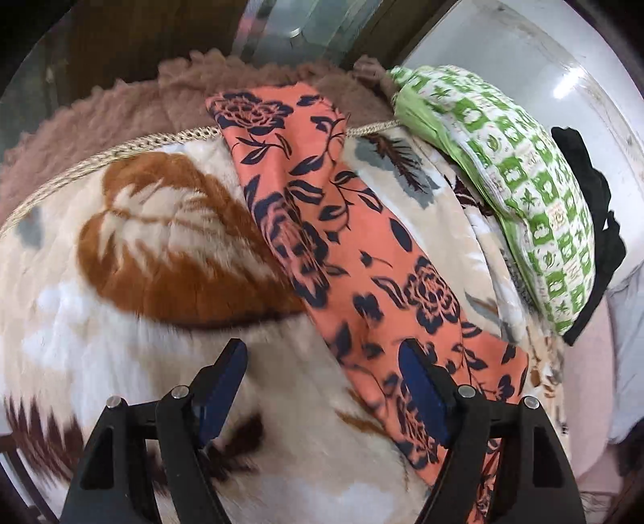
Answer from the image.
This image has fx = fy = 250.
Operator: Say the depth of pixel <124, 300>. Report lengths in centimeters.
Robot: about 8.3 cm
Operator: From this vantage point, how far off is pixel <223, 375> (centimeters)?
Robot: about 7.6 cm
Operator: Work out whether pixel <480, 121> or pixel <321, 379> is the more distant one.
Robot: pixel <480, 121>
